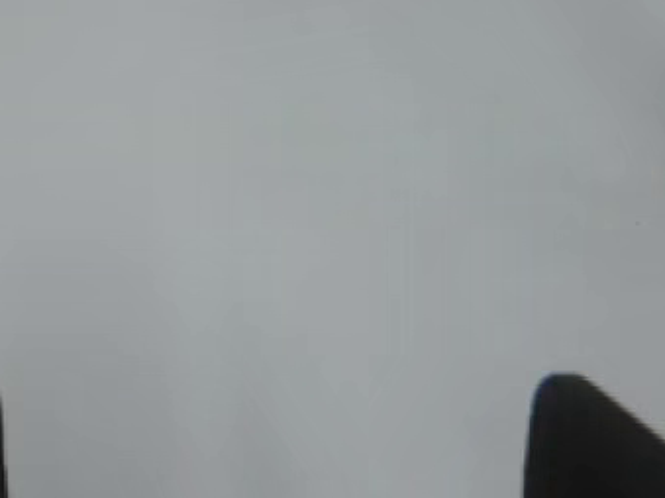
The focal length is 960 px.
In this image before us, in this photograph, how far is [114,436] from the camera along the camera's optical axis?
1.287ft

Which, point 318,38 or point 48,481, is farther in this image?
point 318,38

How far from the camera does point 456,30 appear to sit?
1.844 feet

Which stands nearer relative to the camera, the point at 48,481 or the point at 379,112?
the point at 48,481

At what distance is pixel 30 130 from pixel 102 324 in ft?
0.475

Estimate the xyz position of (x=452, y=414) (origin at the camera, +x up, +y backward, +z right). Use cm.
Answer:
(-6.5, -39.9, 4.7)

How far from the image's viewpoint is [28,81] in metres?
0.541

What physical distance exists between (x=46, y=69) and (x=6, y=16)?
6.6 cm

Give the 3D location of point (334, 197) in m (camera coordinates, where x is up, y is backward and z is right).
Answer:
(0.026, -0.477, 0.001)

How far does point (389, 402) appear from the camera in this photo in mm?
402

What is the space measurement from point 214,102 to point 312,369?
0.595ft

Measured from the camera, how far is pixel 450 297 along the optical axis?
436mm

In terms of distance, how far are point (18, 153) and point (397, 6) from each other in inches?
9.46

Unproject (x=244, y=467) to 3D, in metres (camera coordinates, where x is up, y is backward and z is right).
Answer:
(-0.085, -0.384, -0.035)

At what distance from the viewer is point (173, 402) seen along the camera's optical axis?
402mm

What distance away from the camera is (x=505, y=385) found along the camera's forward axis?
1.336 feet

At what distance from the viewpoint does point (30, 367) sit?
0.414 m

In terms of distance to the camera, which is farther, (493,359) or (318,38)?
(318,38)

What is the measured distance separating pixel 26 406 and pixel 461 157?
0.791 ft

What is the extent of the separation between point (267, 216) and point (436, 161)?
0.300 ft

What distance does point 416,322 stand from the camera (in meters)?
0.428
